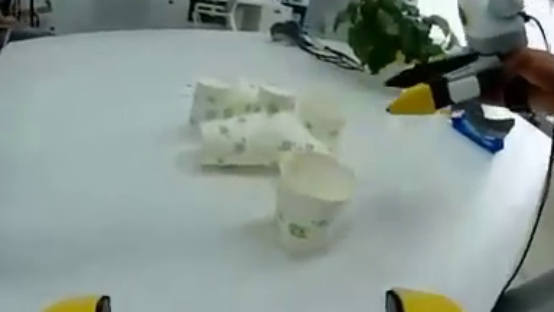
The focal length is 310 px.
(1) If this image were projected onto a see-through screen, is the green potted plant on the right or left for viewers behind the screen?
Solution: left
(2) Laying a cloth over one half of the frame, right or left, which half leaves the green potted plant uncovered?
Solution: left
(3) Were the photo printed and hung upside down on a wall, which of the green potted plant or the paper cup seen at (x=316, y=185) would be seen nearer the floor?
Solution: the green potted plant
(4) If fog creeps into the image from the bottom edge, which of the green potted plant or the paper cup is swallowed first?
Solution: the paper cup
(5) If the green potted plant were perfectly sharp in this shot, would any blur on the paper cup come from it being in front of the focus or behind the focus?
Solution: in front of the focus
